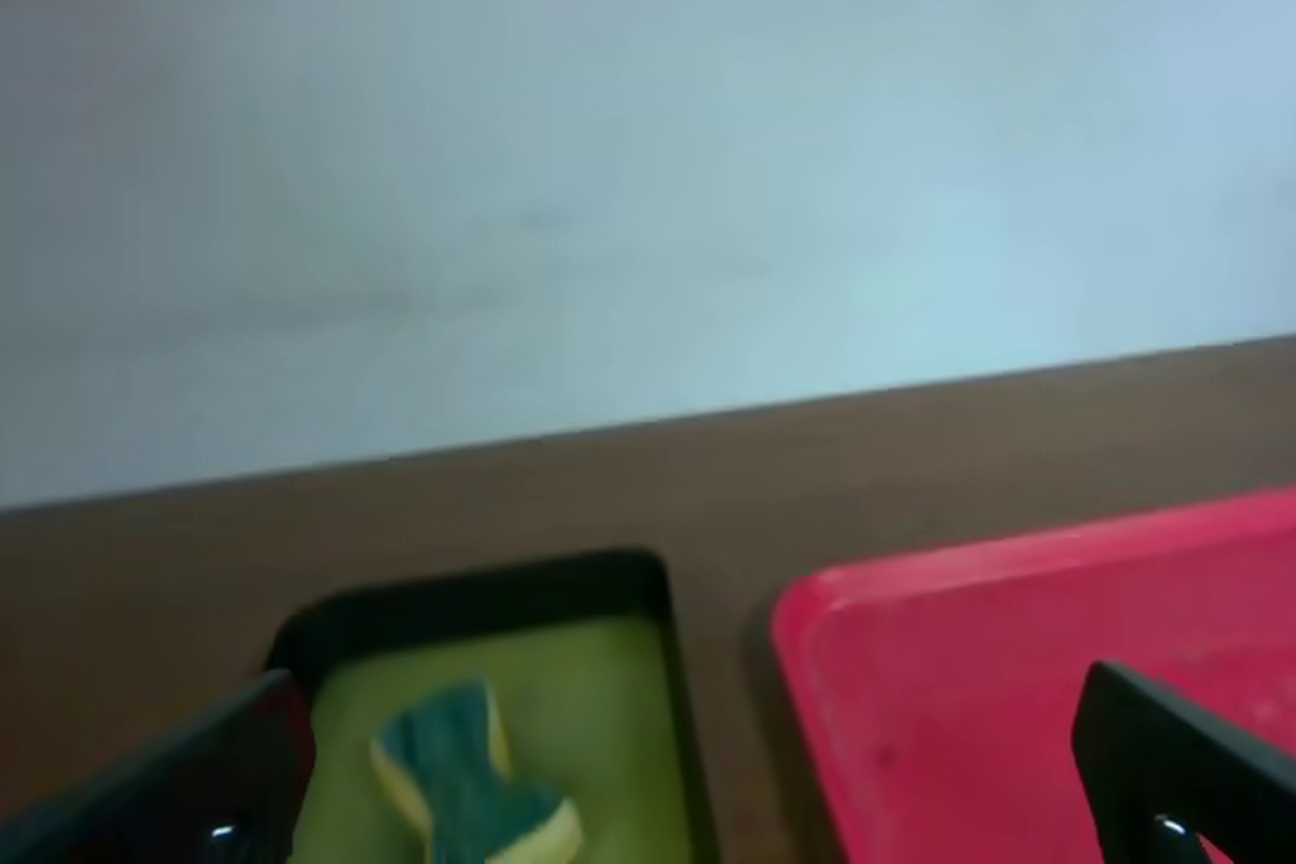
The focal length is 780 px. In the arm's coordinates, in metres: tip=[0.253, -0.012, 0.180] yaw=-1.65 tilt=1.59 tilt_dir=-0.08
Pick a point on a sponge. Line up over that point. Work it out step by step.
Sponge: pixel (486, 817)
Where the gripper would land: below the picture
Error right in the picture ≈ -0.091 m
Error up in the picture ≈ 0.121 m
Picture right, in the arm's axes = (cos(yaw), sin(yaw)) = (cos(-1.65), sin(-1.65)) = (-0.079, -0.997)
Picture up, in the arm's axes = (-sin(yaw), cos(yaw)) = (0.997, -0.079)
Move = error right × picture right + error up × picture up = -0.091 × (-0.079, -0.997) + 0.121 × (0.997, -0.079) = (0.128, 0.081) m
Target = tip + move = (0.253, -0.012) + (0.128, 0.081) = (0.381, 0.069) m
Distance to move = √(0.128² + 0.081²) = 0.151 m
Lined up before moving (within 0.02 m)? 0.151 ≥ 0.02, so no
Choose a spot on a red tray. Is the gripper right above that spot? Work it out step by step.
Red tray: pixel (1275, 598)
Where the gripper would land: below the picture
Error right in the picture ≈ 0.267 m
Error up in the picture ≈ 0.237 m
Picture right, in the arm's axes = (cos(yaw), sin(yaw)) = (cos(-1.65), sin(-1.65)) = (-0.079, -0.997)
Picture up, in the arm's axes = (-sin(yaw), cos(yaw)) = (0.997, -0.079)
Move = error right × picture right + error up × picture up = 0.267 × (-0.079, -0.997) + 0.237 × (0.997, -0.079) = (0.215, -0.285) m
Target = tip + move = (0.253, -0.012) + (0.215, -0.285) = (0.468, -0.297) m
Distance to move = √(0.215² + (-0.285)²) = 0.357 m
Lined up (within 0.02 m)? 0.357 ≥ 0.02, so no
